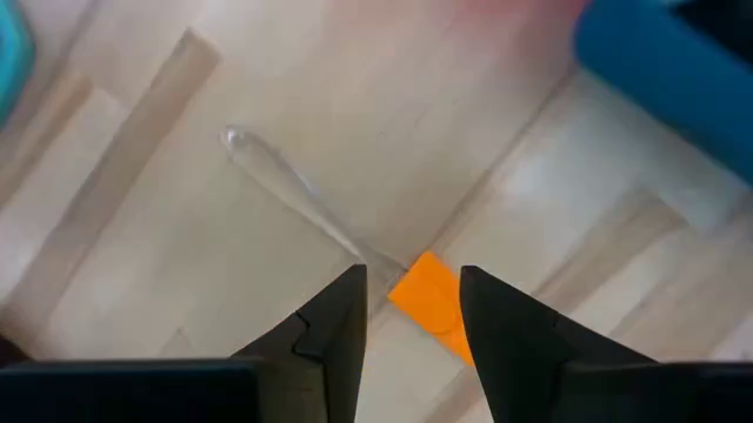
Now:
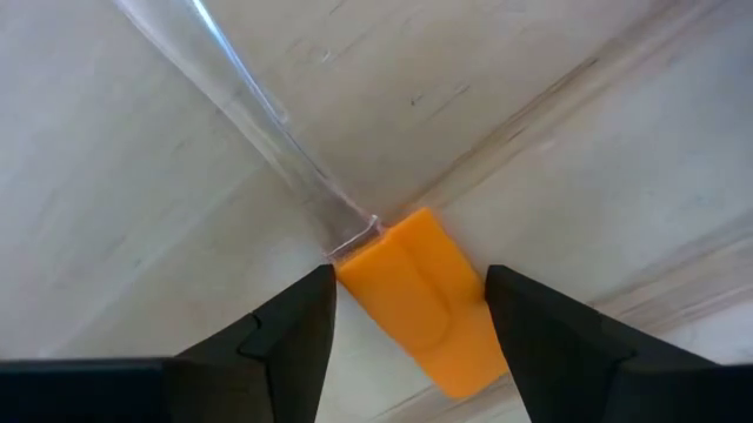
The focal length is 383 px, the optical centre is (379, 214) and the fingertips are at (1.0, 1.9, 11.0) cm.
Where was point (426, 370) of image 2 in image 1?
[450, 350]
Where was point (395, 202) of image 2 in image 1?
[416, 252]
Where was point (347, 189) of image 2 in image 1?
[390, 251]
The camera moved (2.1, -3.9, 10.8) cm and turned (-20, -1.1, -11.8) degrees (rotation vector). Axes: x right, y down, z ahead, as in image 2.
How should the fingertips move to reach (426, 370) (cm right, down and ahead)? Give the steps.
In image 1: (450, 350)
Lens distortion: small
With the camera's turn undone = (450, 350) rotated by (20, 1.1, 11.8) degrees = (439, 224)
Disparity in y = 224 - 370 = -146 px
Pixels from centre = 224 - 214 = 10 px
Depth = (focal length * move down - pixels from centre * move ahead) / disparity = (383 * (-3.9) - 10 * 10.8) / (-146) = (-1493.7 - 108) / (-146) = -1601.7 / (-146) = 11.0 cm
Right of the camera = (x - centre x) * depth / focal length = (426 - 379) * 11.0 / 383 = 1.3 cm
Down from the camera = (y - centre y) * depth / focal length = (370 - 214) * 11.0 / 383 = 4.5 cm
From the fingertips = (right, down, depth) - fingertips = (1.3, 4.5, 11.0) - (1.0, 1.9, 11.0) = (0.3, 2.6, 0.0) cm
Between the fingers? no
